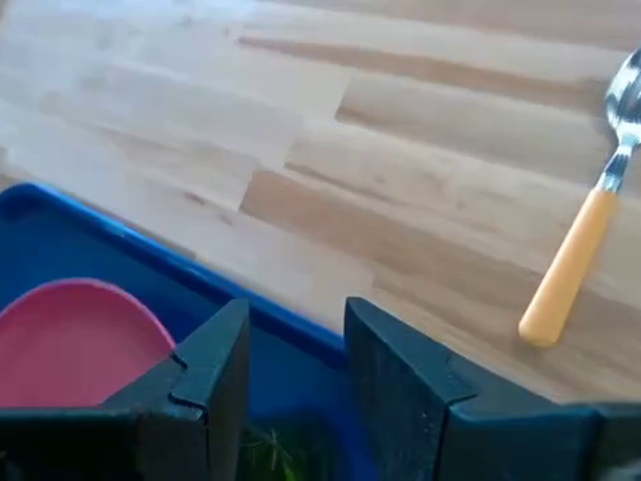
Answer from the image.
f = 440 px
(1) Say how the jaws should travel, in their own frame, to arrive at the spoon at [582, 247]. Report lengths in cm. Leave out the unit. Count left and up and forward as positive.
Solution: [-17.5, -3.5, 13.5]
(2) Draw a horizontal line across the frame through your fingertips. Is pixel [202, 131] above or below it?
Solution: above
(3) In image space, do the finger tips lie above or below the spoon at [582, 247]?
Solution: below
